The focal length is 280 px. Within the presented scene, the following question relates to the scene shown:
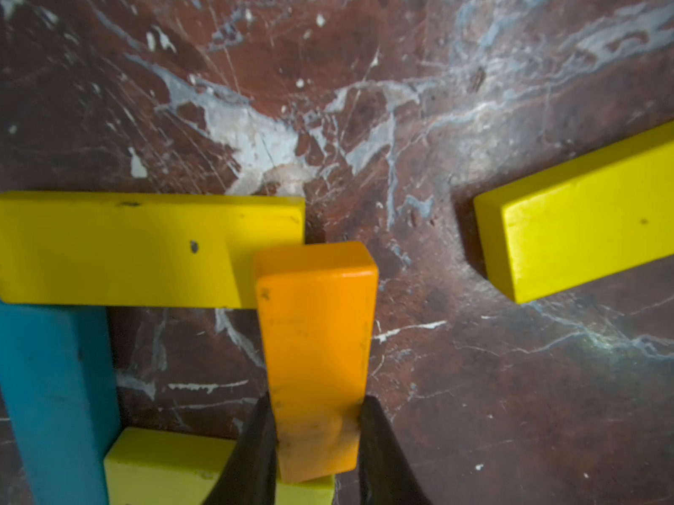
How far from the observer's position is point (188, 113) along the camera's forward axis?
7.9 centimetres

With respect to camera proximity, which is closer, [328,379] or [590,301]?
[328,379]

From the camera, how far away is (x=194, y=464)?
0.107m

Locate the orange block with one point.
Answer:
(316, 349)

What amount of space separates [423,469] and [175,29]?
0.178 meters

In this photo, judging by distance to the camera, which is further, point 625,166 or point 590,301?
point 590,301

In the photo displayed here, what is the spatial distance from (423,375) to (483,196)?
0.066 m

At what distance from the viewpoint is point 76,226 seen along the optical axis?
7.3 cm

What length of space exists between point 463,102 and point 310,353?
0.258ft

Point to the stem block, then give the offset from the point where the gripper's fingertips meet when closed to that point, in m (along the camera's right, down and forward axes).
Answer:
(170,467), offset (-0.058, 0.027, 0.009)

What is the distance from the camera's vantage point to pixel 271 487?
71 mm

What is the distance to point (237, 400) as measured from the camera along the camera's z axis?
0.369 ft

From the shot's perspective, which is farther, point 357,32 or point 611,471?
point 611,471

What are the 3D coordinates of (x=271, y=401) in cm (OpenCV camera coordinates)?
(-1.9, 4.1, 8.2)

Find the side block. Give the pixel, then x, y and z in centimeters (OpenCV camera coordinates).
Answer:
[126, 249], at (-5.9, -0.1, 7.5)

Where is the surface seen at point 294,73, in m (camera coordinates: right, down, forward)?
(-0.012, -0.046, 0.078)

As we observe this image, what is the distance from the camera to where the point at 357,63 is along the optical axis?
78 mm

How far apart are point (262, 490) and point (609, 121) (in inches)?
5.13

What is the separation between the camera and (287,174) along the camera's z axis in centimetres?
8.6

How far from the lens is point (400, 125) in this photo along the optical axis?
0.084 m
